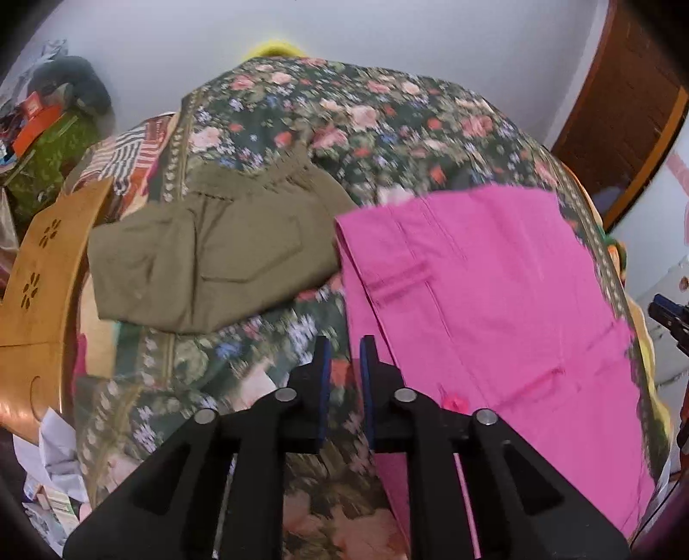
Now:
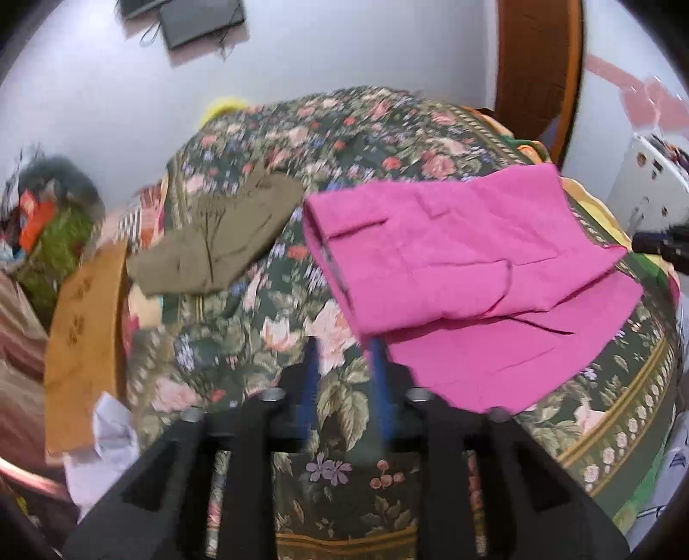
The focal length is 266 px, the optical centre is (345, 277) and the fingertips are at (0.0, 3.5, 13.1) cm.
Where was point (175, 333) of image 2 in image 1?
[131, 402]
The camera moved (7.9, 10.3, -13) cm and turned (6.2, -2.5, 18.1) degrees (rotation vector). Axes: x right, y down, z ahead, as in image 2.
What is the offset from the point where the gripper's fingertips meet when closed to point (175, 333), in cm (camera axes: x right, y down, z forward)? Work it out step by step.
Same point in image 1: (131, 402)
Lens distortion: too large to triangulate
Depth by eye ≈ 27.4 cm
Right of the camera ≈ -21.1 cm
Down from the camera ≈ 6.9 cm
From the fingertips = (right, down, depth) - fingertips = (-21.1, 6.9, 27.4) - (0.0, 3.5, 13.1) = (-21.1, 3.4, 14.3) cm
Would closing now pinch that exact spot? no
